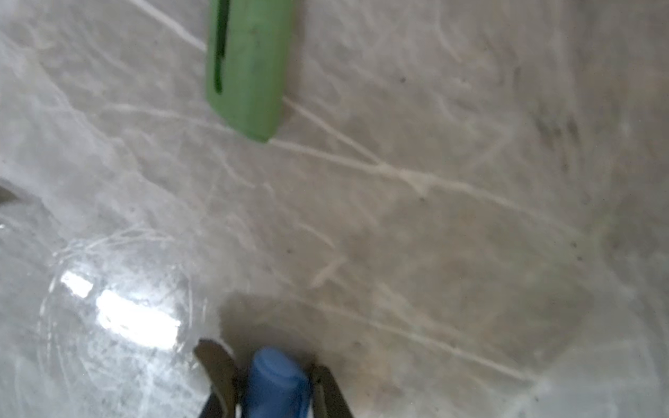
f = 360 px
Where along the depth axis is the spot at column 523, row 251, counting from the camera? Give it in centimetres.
It's about 10.1 centimetres away.

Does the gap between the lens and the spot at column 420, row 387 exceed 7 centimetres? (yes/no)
yes

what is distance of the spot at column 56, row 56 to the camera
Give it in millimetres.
It's about 69 millimetres away.

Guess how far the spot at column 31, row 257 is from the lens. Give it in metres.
Close to 0.079 metres.

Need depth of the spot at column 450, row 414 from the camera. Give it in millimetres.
The depth is 110 millimetres.

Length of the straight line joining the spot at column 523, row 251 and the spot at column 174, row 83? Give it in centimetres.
Roughly 9.4 centimetres.

